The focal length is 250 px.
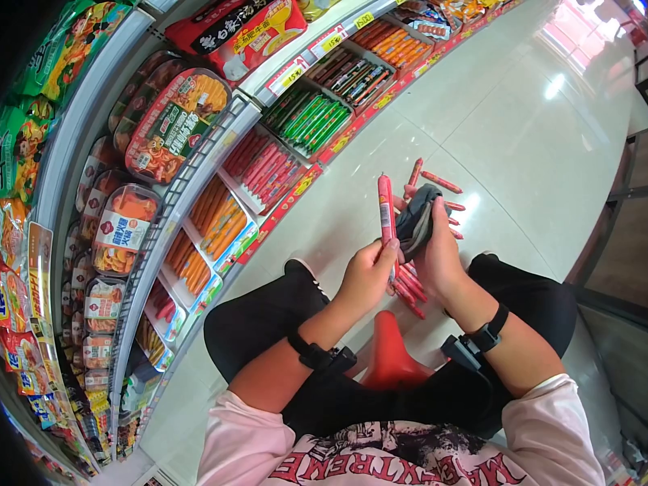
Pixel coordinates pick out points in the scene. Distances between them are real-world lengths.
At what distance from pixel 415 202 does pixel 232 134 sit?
352 millimetres

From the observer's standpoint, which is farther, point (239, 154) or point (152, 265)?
point (239, 154)

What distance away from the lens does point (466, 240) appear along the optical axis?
812mm

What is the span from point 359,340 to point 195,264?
26.42 inches

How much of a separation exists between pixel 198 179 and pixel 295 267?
1.748 ft

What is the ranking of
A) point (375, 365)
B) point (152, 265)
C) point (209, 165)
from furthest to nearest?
point (375, 365)
point (152, 265)
point (209, 165)

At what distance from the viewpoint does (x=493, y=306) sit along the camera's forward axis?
27.9cm

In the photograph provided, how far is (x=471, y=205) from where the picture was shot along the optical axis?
2.634ft

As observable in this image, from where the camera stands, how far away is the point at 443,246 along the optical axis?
0.295 metres

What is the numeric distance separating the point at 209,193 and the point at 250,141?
22.1cm

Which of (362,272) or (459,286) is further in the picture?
(362,272)

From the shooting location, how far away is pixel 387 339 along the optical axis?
2.333ft

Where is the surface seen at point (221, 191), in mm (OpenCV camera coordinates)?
(-340, -169, 756)

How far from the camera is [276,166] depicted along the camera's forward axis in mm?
736

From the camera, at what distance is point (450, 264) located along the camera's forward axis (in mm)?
291

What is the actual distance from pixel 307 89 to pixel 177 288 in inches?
32.24

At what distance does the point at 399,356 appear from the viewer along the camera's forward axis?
0.627 m

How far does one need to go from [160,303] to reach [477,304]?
110.2 centimetres

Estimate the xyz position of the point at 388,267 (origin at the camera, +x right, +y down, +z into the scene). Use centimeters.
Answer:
(9.1, 3.4, 34.0)

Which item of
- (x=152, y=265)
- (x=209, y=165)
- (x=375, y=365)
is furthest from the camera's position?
(x=375, y=365)

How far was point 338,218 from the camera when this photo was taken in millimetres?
905

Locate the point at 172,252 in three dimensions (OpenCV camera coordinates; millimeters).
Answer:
(-584, 32, 824)

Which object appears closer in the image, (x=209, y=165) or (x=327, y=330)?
(x=327, y=330)
